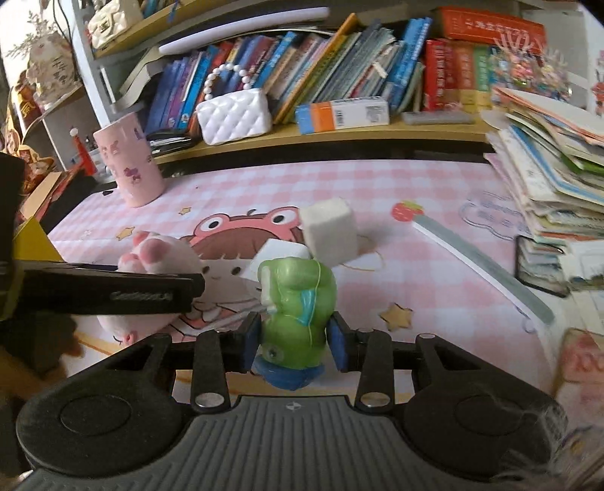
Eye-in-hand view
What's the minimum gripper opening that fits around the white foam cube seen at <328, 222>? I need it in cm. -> 4.5cm
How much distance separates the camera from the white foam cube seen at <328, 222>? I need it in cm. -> 22.8cm
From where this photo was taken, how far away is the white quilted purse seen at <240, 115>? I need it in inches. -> 17.4in
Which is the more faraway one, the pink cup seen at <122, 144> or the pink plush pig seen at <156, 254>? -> the pink cup
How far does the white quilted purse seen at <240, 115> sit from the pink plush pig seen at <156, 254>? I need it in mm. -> 343mm
